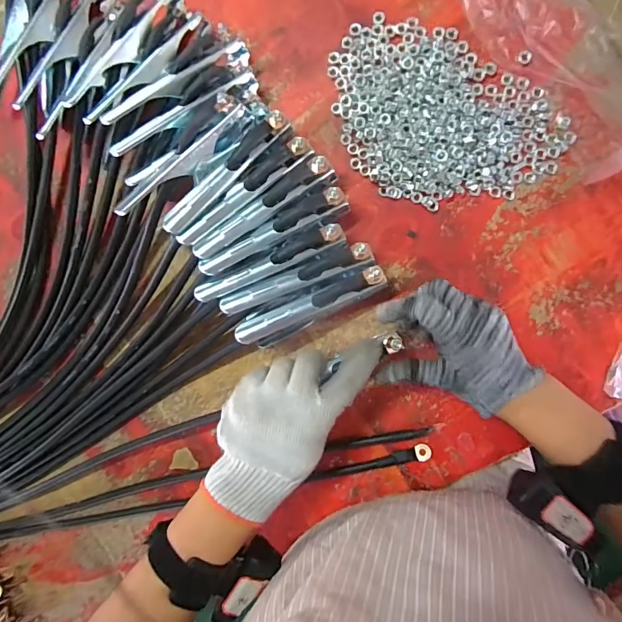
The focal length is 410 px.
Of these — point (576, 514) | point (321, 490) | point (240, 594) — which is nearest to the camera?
point (576, 514)

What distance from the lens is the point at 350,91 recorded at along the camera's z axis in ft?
1.207

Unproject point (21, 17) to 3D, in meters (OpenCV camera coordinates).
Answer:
(-0.267, -0.271, 0.379)

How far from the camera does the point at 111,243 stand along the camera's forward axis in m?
0.412

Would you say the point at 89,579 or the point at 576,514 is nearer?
the point at 576,514

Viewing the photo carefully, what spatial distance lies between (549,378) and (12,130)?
56.0 cm

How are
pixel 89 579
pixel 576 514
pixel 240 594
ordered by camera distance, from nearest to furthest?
pixel 576 514 < pixel 240 594 < pixel 89 579

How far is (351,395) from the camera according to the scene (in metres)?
0.325

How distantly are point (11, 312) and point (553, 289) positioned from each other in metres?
0.543

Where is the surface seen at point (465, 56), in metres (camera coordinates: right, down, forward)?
(0.134, -0.220, 0.356)

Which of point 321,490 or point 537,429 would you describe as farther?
point 321,490

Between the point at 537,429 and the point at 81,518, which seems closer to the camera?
the point at 537,429

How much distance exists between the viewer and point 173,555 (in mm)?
326

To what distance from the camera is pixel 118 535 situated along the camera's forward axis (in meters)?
0.459

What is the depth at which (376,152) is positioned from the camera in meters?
0.370

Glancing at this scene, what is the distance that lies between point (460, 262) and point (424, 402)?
0.137 meters

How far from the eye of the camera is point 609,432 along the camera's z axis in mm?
316

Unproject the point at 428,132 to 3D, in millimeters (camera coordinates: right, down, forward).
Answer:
(101, -154, 356)

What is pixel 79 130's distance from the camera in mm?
391

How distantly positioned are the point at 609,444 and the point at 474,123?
10.83 inches

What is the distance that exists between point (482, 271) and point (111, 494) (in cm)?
45.1

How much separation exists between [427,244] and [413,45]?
6.75 inches

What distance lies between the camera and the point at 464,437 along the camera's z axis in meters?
0.400
